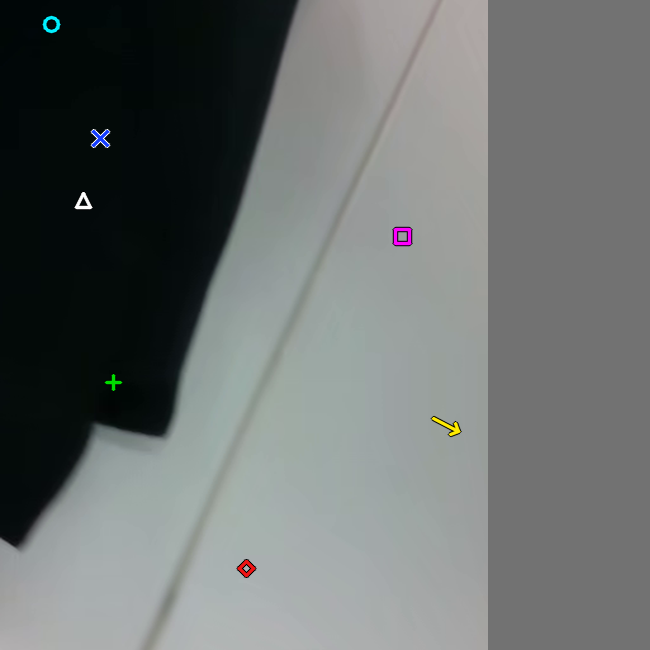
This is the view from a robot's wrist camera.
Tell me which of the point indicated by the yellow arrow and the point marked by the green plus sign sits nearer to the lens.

That would be the point marked by the green plus sign.

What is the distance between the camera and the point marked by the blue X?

It's roughly 10.7 in from the lens.

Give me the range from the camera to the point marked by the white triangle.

10.6 in from the camera.

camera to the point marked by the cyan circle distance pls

The depth is 10.2 in.

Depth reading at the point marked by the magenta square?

The depth is 14.7 in.

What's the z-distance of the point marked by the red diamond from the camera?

13.1 in.

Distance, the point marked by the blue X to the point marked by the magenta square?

Looks like 6.4 in.

